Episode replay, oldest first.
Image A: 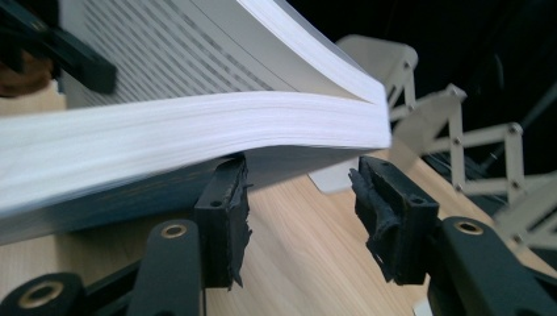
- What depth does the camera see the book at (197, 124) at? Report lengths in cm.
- 10.7 centimetres.
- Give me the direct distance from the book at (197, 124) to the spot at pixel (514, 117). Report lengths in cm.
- 208.5 centimetres.
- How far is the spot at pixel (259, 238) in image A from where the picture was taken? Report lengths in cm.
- 29.4 centimetres.
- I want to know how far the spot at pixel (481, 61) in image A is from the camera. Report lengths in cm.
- 137.1 centimetres.
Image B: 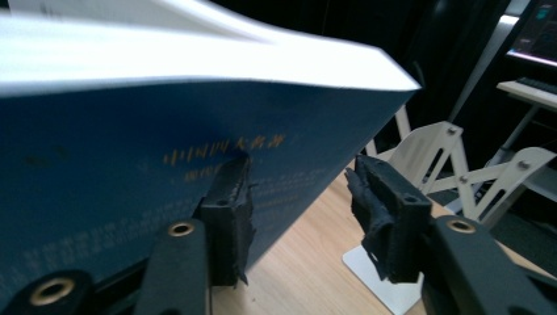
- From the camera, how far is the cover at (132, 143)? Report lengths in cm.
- 8.2 centimetres.
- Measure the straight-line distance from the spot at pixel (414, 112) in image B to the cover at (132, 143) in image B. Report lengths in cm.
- 200.2 centimetres.
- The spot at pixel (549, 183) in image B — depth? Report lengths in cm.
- 158.3 centimetres.
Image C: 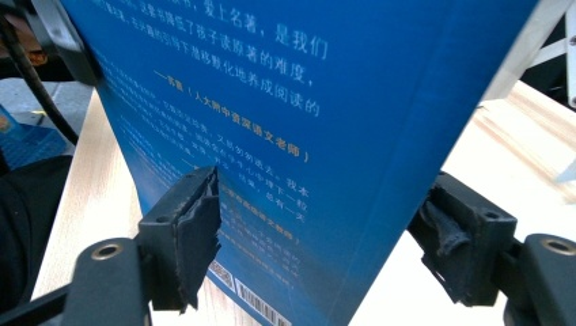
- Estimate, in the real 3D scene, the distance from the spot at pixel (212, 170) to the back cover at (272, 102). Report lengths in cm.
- 3.3 centimetres.
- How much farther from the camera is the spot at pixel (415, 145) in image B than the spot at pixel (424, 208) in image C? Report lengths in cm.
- 25.7 centimetres.
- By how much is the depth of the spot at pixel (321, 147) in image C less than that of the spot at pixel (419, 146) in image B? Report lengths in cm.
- 27.3 centimetres.
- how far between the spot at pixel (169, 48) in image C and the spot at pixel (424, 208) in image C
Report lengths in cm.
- 9.0 centimetres.
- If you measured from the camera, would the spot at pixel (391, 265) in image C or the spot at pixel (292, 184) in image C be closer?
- The spot at pixel (292, 184) in image C.
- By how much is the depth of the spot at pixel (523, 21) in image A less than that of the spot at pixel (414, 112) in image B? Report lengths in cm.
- 55.4 centimetres.
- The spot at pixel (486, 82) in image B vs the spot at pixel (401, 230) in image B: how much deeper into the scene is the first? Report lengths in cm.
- 160.5 centimetres.
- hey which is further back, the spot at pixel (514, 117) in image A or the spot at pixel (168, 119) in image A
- The spot at pixel (514, 117) in image A.
